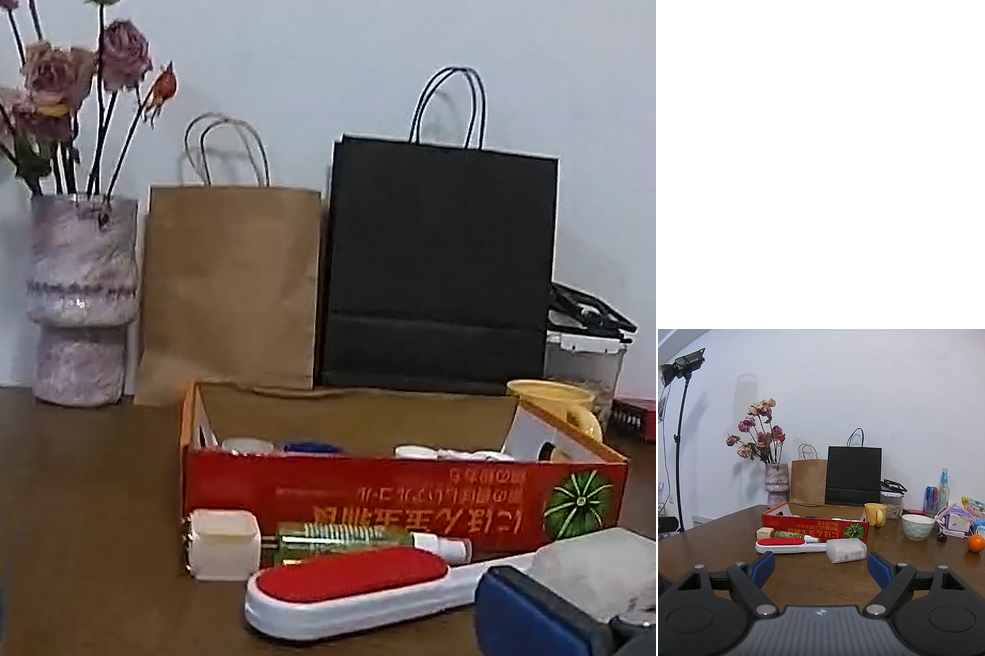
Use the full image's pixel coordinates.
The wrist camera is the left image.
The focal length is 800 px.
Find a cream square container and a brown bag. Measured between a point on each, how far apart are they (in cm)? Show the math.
Cream square container: at (222, 542), depth ≈ 48.3 cm
Brown bag: at (229, 292), depth ≈ 92.1 cm
Gap in the image plane ≈ 20.0 cm
Depth gap = 92.1 - 48.3 = 43.8 cm
Straight-line distance = sqrt(gap in the image plane^2 + depth gap^2) = sqrt(20.0^2 + 43.8^2) = 48.2 cm
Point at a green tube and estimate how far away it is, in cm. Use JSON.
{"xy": [341, 539], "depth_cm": 49.6}
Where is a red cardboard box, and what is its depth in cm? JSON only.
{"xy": [393, 495], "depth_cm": 53.3}
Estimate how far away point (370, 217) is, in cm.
85.8
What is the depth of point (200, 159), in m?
0.957
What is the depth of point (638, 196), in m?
0.936
